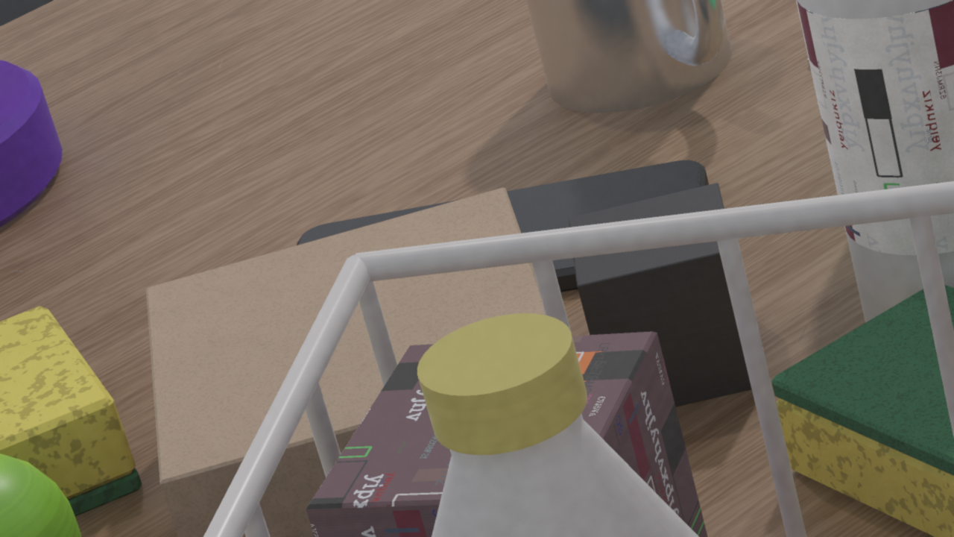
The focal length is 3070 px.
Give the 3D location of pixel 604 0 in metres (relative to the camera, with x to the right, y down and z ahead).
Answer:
(0.046, -0.096, 1.100)

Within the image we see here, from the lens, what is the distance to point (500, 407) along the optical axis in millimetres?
565

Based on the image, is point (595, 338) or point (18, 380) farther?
point (18, 380)

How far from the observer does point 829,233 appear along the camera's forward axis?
0.99 meters

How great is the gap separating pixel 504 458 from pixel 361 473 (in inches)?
4.35

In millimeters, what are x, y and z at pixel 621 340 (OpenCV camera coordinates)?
(33, 16, 703)

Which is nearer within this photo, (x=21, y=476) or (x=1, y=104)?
(x=21, y=476)

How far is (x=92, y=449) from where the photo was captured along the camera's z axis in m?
0.94

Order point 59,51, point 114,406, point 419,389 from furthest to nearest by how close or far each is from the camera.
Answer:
point 59,51
point 114,406
point 419,389

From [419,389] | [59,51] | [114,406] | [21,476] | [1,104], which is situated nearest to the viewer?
[419,389]

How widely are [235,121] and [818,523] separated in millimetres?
424

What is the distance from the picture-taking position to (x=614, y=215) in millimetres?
935

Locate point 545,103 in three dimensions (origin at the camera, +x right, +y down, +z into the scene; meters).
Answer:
(0.025, -0.062, 1.144)

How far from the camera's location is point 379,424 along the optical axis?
696 mm

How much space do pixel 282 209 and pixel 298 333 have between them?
0.21m

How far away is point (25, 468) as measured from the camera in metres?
0.88

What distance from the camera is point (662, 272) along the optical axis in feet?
2.95

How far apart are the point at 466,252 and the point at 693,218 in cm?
5.8

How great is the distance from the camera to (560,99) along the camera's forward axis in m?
1.14

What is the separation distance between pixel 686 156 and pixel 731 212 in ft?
1.09

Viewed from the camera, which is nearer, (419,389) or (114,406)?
(419,389)

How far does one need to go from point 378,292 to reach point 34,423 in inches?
4.51

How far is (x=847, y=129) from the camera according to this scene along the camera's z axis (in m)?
0.87
